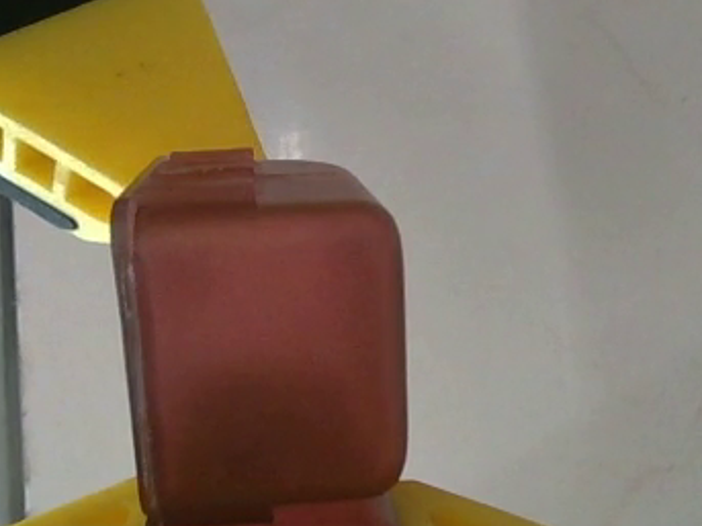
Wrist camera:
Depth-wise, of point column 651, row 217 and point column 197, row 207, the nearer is point column 197, row 207.
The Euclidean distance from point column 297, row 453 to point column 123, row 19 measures 11 cm.
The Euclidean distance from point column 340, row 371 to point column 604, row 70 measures 21 cm.
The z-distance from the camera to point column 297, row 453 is 7 cm.
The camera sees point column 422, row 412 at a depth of 26 cm.
